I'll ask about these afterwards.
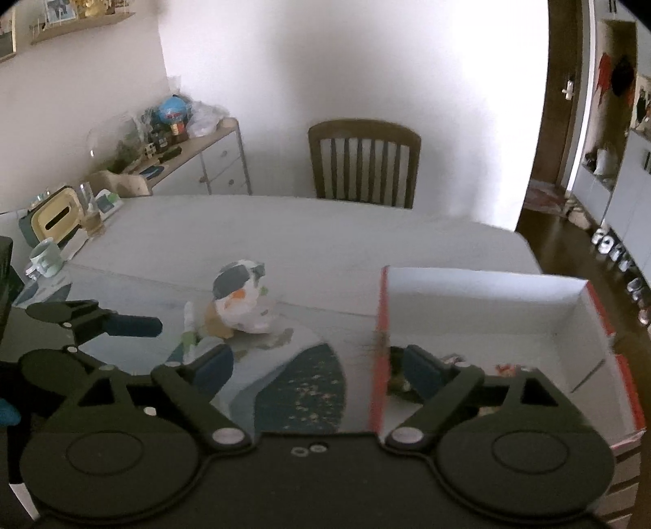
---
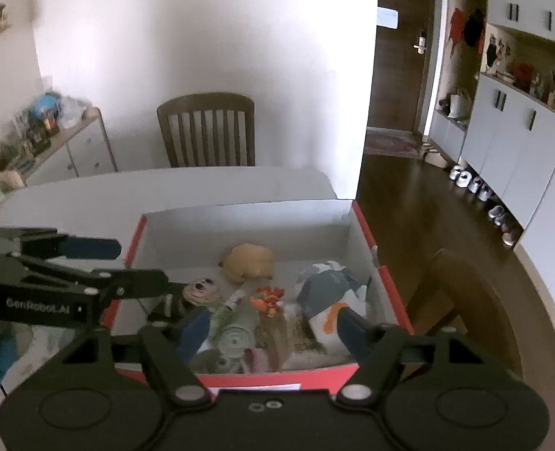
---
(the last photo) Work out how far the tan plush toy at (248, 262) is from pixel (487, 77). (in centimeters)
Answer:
234 centimeters
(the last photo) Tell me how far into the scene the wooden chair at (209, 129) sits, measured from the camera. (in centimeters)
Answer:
121 centimeters
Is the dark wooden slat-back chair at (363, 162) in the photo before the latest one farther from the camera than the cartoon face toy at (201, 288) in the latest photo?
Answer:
yes
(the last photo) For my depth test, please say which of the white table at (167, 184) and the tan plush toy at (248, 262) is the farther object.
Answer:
the white table
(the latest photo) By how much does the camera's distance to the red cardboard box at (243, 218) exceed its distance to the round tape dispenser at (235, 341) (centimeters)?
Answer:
6 centimeters
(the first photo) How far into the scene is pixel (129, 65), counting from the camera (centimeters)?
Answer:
83 centimeters
